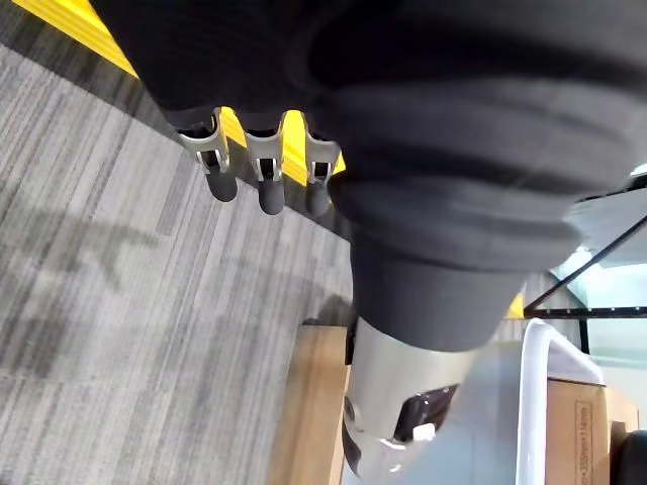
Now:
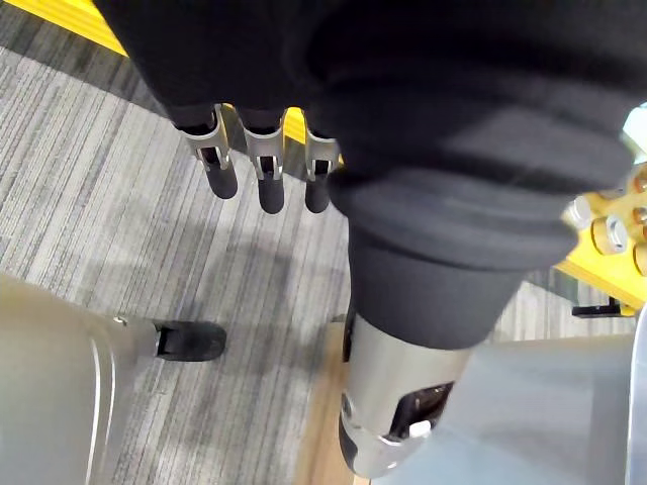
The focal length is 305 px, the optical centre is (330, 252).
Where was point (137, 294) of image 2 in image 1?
[142, 302]
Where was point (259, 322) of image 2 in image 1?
[246, 326]
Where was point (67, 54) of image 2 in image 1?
[70, 61]
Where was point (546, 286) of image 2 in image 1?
hidden
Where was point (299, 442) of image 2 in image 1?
[276, 425]
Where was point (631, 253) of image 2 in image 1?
hidden
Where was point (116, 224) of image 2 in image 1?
[122, 236]
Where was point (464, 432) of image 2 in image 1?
hidden
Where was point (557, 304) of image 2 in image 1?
hidden
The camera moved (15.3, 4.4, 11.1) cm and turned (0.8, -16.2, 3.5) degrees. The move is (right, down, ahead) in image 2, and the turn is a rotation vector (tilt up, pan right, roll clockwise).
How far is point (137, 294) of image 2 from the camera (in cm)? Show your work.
Match in image 1: (142, 302)
Lens distortion: small
Corrected for the turn = (142, 302) rotated by (-0.8, 16.2, -3.5) degrees = (248, 308)
Disparity in x = 248 - 137 = 111 px
Pixels from centre = 248 - 330 = -82 px
Depth = (focal length × move right - pixels from centre × move ahead) / disparity = (305 × 15.3 - (-82) × 11.1) / 111 = (4666.5 - (-910.2)) / 111 = 5576.7 / 111 = 50.2 cm
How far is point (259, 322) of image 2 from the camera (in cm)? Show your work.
Match in image 1: (246, 326)
Lens distortion: small
Corrected for the turn = (246, 326) rotated by (-0.8, 16.2, -3.5) degrees = (339, 330)
Disparity in x = 339 - 259 = 80 px
Pixels from centre = 339 - 330 = 9 px
Depth = (focal length × move right - pixels from centre × move ahead) / disparity = (305 × 15.3 - 9 × 11.1) / 80 = (4666.5 - 99.9) / 80 = 4566.6 / 80 = 57.1 cm
